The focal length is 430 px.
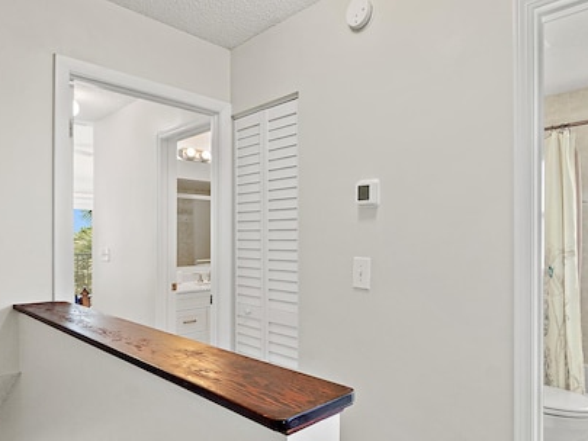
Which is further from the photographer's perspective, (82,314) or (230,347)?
(230,347)

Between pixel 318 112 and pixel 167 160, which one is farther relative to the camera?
pixel 167 160

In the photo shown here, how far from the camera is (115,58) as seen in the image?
2.27 meters

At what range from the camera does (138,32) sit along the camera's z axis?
7.70ft

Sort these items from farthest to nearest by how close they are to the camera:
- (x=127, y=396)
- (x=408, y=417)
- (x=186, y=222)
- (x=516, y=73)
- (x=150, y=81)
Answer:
1. (x=186, y=222)
2. (x=150, y=81)
3. (x=408, y=417)
4. (x=516, y=73)
5. (x=127, y=396)

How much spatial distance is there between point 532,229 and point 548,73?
1.86 metres

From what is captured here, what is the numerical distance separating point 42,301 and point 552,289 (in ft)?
9.54

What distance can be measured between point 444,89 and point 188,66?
1.53 metres

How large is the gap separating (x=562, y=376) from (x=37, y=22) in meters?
3.49

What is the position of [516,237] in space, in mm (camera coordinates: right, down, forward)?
(721, 54, 1302)

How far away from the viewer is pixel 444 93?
1534 millimetres

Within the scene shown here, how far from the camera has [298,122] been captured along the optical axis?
2.16 m

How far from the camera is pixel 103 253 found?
13.7 feet

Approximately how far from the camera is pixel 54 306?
6.27 feet

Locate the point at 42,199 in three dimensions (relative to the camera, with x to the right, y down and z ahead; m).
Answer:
(-1.08, -0.09, 2.05)

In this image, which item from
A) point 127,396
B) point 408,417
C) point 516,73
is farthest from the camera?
point 408,417

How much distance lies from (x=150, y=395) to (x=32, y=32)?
178 centimetres

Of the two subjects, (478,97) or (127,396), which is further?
(478,97)

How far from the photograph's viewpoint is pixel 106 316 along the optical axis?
159cm

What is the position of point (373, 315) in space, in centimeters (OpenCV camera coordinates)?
(34, 40, 174)

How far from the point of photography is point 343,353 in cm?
187

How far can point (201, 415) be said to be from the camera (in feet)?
2.77

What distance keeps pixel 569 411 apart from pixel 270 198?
1969 mm
